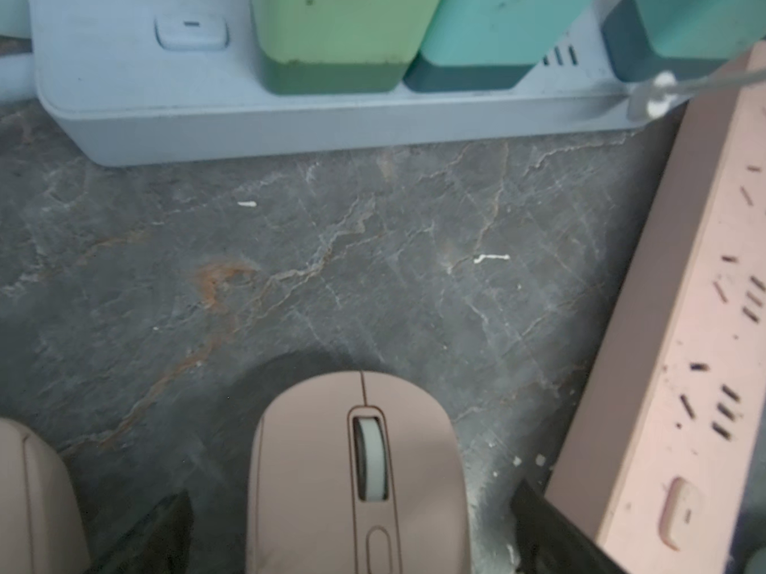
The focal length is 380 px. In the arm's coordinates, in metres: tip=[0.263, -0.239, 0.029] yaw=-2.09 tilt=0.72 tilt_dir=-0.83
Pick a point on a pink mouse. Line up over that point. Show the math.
Pink mouse: at (357, 500)
Going straight down, the gripper lands at: (350, 510)
Error right in the image ≈ 0.000 m
Error up in the image ≈ 0.004 m
Image right, in the arm's axes = (cos(yaw), sin(yaw)) = (cos(-2.09), sin(-2.09)) = (-0.496, -0.868)
Image up, in the arm's axes = (-sin(yaw), cos(yaw)) = (0.868, -0.496)
Move = error right * image right + error up * image up = 0.000 * (-0.496, -0.868) + 0.004 * (0.868, -0.496) = (0.003, -0.002) m
Goal = tip + move = (0.263, -0.239) + (0.003, -0.002) = (0.266, -0.241) m
Length of the move = sqrt(0.003^2 + (-0.002)^2) = 0.004 m
Lined up before moving (within 0.02 m)? 0.004 < 0.02, so yes
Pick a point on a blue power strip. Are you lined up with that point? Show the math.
Blue power strip: at (340, 122)
Going straight down, the gripper lands at: (350, 510)
Error right in the image ≈ -0.001 m
Error up in the image ≈ 0.103 m
Image right, in the arm's axes = (cos(yaw), sin(yaw)) = (cos(-2.09), sin(-2.09)) = (-0.496, -0.868)
Image up, in the arm's axes = (-sin(yaw), cos(yaw)) = (0.868, -0.496)
Move = error right * image right + error up * image up = -0.001 * (-0.496, -0.868) + 0.103 * (0.868, -0.496) = (0.090, -0.050) m
Goal = tip + move = (0.263, -0.239) + (0.090, -0.050) = (0.353, -0.289) m
Length of the move = sqrt(0.090^2 + (-0.050)^2) = 0.103 m
Lined up (within 0.02 m)? 0.103 >= 0.02, so no
